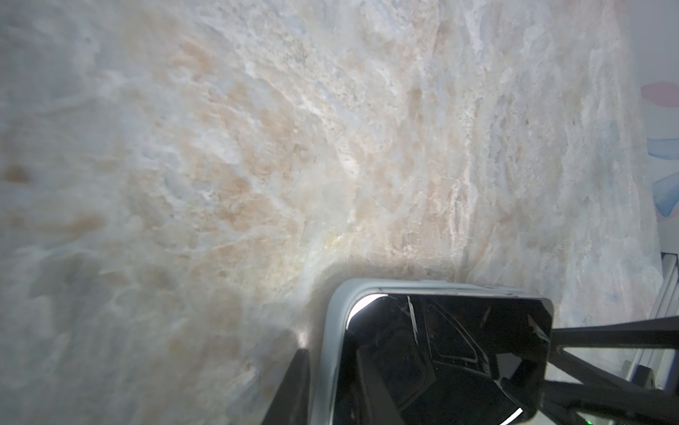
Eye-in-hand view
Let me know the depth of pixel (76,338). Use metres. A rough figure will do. 0.06 metres
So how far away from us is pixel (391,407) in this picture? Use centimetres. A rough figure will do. 6 centimetres
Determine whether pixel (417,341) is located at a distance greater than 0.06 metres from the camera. yes
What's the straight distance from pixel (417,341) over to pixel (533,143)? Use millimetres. 170 millimetres
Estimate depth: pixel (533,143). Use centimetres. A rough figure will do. 19 centimetres
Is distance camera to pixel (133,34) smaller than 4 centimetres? no
